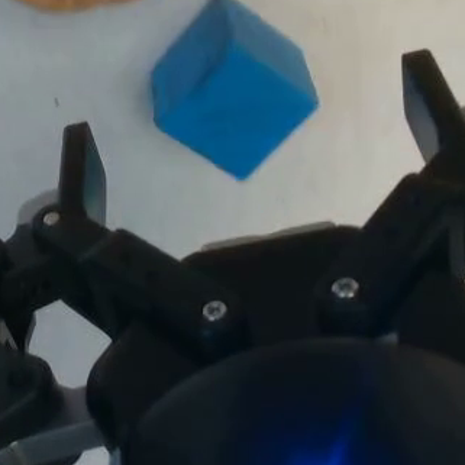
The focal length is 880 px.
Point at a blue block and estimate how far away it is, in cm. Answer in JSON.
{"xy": [232, 87], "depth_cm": 34.9}
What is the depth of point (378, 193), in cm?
44.4
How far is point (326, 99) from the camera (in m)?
0.411
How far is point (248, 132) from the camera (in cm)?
36.3
